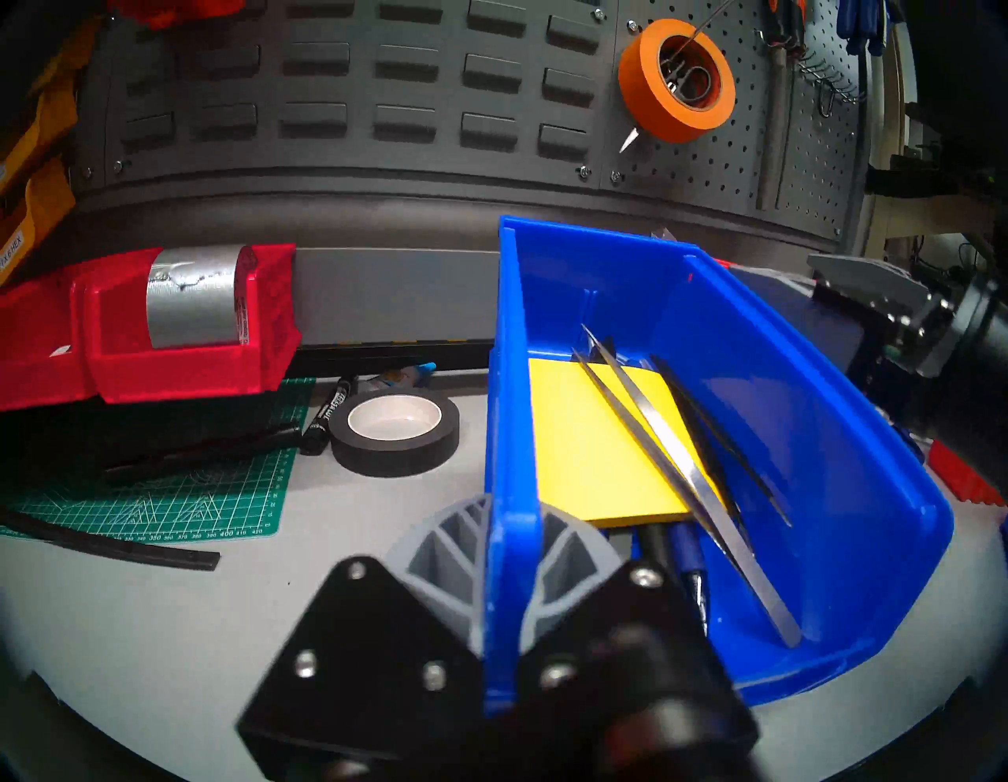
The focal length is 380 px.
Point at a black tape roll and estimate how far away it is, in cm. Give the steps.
Location: (365, 454)
Edge pixels: (330, 432), (458, 432)
Size in the image = 458 - 330 = 128 px
Physical size: about 10.3 cm
Depth = focal length * physical size / size in the image = 380 * 10.3 / 128 = 30.6 cm
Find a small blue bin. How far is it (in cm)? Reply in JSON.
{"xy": [866, 541], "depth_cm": 9.1}
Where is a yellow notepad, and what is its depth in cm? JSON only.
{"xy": [593, 471], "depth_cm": 14.4}
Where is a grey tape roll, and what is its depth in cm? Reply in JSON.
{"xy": [194, 283], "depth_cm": 17.9}
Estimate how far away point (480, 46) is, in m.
0.285
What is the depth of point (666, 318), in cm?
21.2
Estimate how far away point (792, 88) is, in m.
0.356
